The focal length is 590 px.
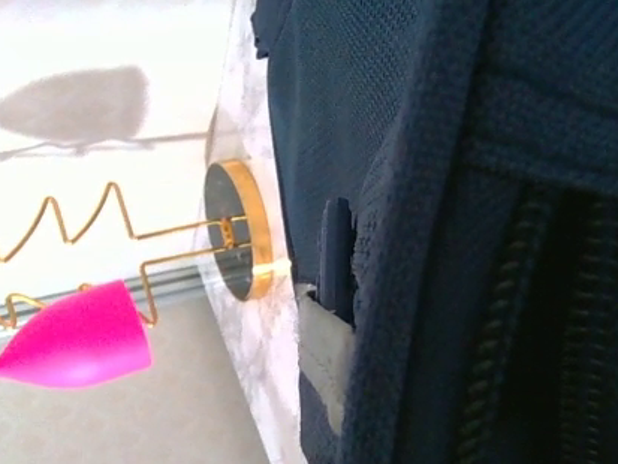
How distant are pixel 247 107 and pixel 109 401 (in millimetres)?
484

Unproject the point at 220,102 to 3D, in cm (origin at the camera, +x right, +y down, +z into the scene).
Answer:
(-9.3, -13.7, 65.2)

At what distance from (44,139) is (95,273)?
0.282 m

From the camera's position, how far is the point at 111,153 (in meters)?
0.672

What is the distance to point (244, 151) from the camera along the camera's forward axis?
615 millimetres

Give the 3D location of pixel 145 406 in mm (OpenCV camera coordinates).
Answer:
(-229, 247, 837)

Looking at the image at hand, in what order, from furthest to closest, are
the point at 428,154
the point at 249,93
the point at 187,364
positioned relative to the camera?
the point at 187,364
the point at 249,93
the point at 428,154

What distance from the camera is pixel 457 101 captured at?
54mm

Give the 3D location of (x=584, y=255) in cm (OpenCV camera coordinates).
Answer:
(3.3, 0.3, 6.8)

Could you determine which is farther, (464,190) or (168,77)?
(168,77)

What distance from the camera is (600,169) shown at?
0.196 ft

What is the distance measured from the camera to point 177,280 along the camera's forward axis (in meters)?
0.933

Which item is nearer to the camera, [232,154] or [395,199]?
[395,199]

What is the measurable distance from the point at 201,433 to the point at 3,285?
0.325 m

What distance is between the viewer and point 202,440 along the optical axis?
826 mm

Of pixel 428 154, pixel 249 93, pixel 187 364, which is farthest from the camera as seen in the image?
pixel 187 364

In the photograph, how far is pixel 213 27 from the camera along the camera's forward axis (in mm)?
582

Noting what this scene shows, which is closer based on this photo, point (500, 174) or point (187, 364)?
point (500, 174)

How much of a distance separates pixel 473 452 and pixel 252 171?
22.06 inches

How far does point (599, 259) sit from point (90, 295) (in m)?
0.501

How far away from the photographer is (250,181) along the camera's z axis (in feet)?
1.991

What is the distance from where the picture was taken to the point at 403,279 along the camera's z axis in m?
0.055

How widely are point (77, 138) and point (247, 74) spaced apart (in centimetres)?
19.8
